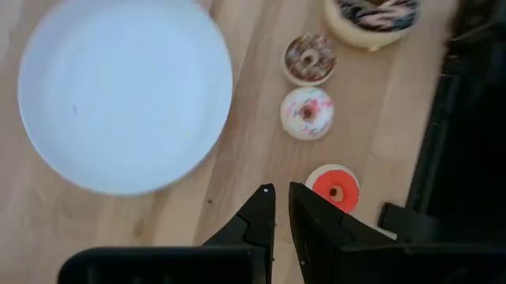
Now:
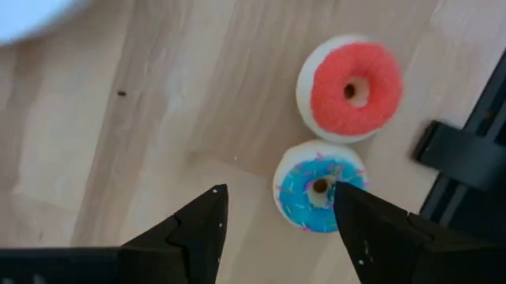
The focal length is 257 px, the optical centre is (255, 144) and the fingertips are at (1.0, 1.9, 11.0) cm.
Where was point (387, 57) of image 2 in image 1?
[348, 175]
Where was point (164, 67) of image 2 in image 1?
[232, 186]
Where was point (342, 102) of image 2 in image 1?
[329, 198]
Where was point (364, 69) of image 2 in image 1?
[337, 182]
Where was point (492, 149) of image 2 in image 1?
[426, 219]
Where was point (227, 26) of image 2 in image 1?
[264, 161]
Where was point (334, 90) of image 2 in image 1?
[324, 192]
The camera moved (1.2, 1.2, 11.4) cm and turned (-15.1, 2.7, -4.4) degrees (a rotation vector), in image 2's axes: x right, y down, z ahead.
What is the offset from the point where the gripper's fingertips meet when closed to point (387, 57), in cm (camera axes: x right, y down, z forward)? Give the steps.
Match in image 1: (348, 175)
Lens distortion: small
With the camera's turn undone = (348, 175) rotated by (15.1, -2.7, 4.4) degrees = (334, 113)
Shift in y = 113 - 57 = 56 px
Pixels from centre = 113 - 144 = -31 px
Depth = (focal length * move down - pixels from centre * move ahead) / shift = (257 * 1.2 - (-31) * 11.4) / 56 = (308.4 - (-353.4)) / 56 = 661.8 / 56 = 11.8 cm
Right of the camera = (x - centre x) * depth / focal length = (387 - 255) * 11.8 / 257 = 6.1 cm
Down from the camera = (y - centre y) * depth / focal length = (57 - 144) * 11.8 / 257 = -4.0 cm
From the fingertips = (right, down, depth) - fingertips = (6.1, -4.0, 11.8) - (1.0, 1.9, 11.0) = (5.1, -5.9, 0.8) cm
Between the fingers? no
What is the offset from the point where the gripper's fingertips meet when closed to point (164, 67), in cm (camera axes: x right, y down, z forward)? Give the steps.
Match in image 1: (232, 186)
Lens distortion: small
With the camera's turn undone = (232, 186) rotated by (15.1, -2.7, 4.4) degrees = (219, 116)
Shift in x = 219 - 164 = 55 px
Pixels from centre = 219 - 255 = -36 px
Depth = (focal length * move right - pixels from centre * move ahead) / shift = (257 * 1.2 - (-36) * 11.4) / 55 = (308.4 - (-410.4)) / 55 = 718.8 / 55 = 13.1 cm
Right of the camera = (x - centre x) * depth / focal length = (164 - 255) * 13.1 / 257 = -4.6 cm
Down from the camera = (y - centre y) * depth / focal length = (67 - 144) * 13.1 / 257 = -3.9 cm
From the fingertips = (right, down, depth) - fingertips = (-4.6, -3.9, 13.1) - (1.0, 1.9, 11.0) = (-5.6, -5.8, 2.1) cm
Between the fingers? no
